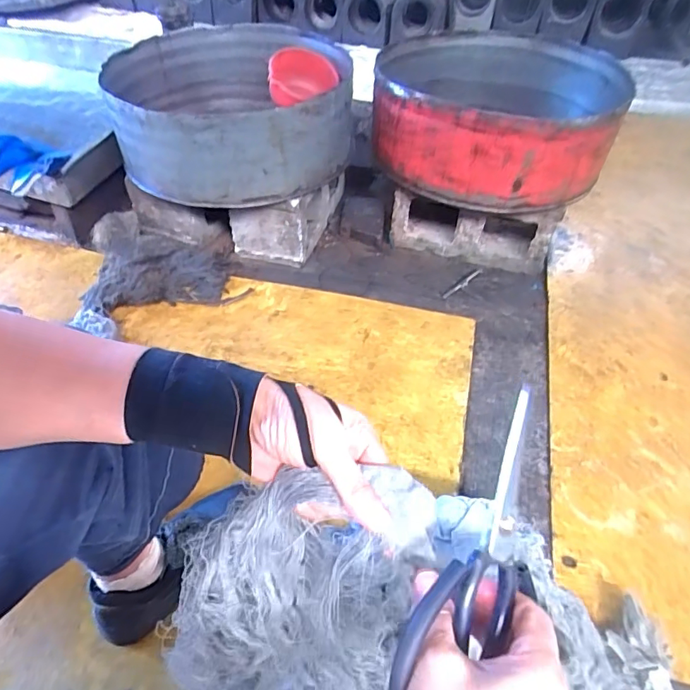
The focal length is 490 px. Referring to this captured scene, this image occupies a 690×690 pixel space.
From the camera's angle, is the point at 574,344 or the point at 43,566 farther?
the point at 574,344

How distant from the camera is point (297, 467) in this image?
1.005ft

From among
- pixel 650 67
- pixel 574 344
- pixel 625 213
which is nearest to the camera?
pixel 574 344

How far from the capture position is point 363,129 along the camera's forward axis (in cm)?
159.5

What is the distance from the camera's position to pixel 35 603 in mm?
686

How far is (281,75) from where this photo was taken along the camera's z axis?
50.14 inches

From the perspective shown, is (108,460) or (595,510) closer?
(108,460)

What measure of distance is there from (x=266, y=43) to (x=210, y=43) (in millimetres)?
154

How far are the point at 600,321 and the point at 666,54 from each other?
197.2cm

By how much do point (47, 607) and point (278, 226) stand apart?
83.0cm

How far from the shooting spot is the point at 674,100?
1.905m

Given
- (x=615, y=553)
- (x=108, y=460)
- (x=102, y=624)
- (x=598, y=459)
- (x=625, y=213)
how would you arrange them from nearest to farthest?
1. (x=108, y=460)
2. (x=102, y=624)
3. (x=615, y=553)
4. (x=598, y=459)
5. (x=625, y=213)

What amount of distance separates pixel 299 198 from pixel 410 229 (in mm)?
319

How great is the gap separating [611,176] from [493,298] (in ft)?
2.270

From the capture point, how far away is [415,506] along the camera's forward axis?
29.7 centimetres

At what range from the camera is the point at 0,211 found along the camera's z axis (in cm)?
129.7

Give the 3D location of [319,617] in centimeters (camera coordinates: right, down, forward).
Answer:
(-1.9, 20.6, 36.6)

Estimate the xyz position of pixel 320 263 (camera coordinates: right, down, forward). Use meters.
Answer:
(-0.063, -0.208, 1.235)

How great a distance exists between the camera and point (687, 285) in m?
1.148

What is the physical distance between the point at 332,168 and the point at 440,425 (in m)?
0.614

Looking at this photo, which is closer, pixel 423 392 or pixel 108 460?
pixel 108 460

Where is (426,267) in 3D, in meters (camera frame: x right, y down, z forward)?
(0.200, -0.190, 1.195)

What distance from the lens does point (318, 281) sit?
3.889 ft
